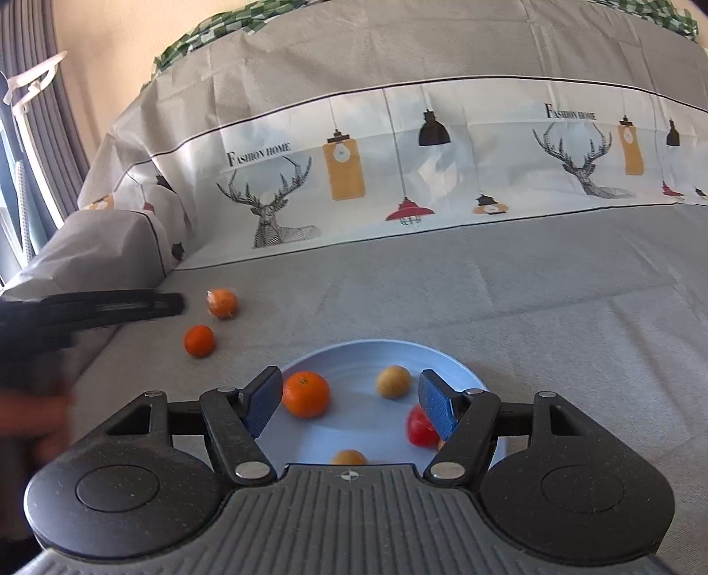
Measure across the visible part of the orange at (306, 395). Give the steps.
Actual size ≈ 3.8 cm
Edge pixels: (306, 371), (306, 417)
Size in pixels = 417 − 371 = 46 px
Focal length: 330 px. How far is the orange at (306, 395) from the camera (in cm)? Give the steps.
Distance = focal length × actual size / size in pixels = 330 × 3.8 / 46 = 27.3 cm
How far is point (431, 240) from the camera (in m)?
0.461
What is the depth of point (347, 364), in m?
0.289
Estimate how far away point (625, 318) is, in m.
0.258
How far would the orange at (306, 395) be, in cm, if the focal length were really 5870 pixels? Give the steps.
Distance = focal length × actual size / size in pixels = 5870 × 3.8 / 46 = 484.9 cm
